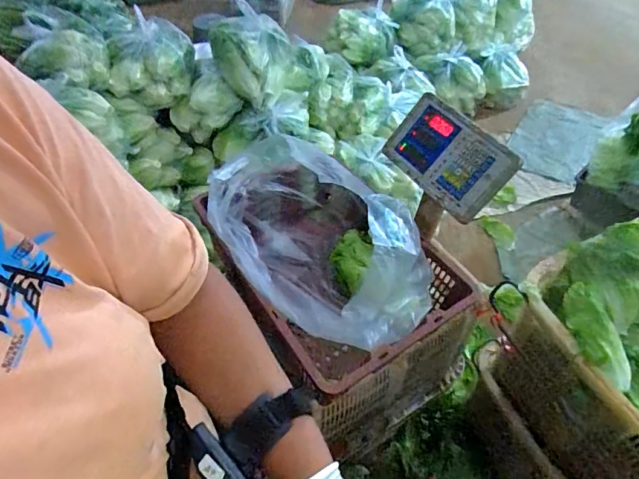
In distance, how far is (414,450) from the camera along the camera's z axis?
121.7cm

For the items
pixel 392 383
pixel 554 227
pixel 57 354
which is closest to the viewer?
pixel 57 354

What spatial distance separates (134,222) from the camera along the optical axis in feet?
0.980

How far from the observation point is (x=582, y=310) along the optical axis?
0.746 m

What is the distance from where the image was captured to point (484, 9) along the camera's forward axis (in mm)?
2217

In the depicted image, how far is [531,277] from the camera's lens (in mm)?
810

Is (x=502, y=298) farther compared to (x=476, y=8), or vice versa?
(x=476, y=8)

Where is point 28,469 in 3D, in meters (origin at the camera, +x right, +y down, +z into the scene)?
(-0.132, 0.104, 0.193)

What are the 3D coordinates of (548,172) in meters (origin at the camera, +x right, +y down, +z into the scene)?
(1.186, -0.349, 2.207)

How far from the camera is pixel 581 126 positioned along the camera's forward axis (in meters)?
2.093

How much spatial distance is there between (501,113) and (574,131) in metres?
0.388

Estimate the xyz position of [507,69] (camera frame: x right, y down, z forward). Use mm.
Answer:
(1028, -932, 2338)

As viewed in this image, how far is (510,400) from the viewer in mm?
1000

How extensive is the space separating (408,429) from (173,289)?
1119 millimetres

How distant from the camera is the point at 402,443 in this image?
4.038 feet

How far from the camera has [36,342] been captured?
0.204m

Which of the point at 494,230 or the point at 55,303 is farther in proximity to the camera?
the point at 494,230

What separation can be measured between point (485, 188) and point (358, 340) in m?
0.364

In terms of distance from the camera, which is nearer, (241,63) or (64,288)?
(64,288)

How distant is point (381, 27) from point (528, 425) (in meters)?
1.941

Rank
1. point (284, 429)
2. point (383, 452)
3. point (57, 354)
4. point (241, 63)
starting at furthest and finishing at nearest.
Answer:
point (241, 63), point (383, 452), point (284, 429), point (57, 354)

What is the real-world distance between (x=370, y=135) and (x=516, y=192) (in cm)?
76.3

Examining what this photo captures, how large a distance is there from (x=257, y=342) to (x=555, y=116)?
2.339 meters
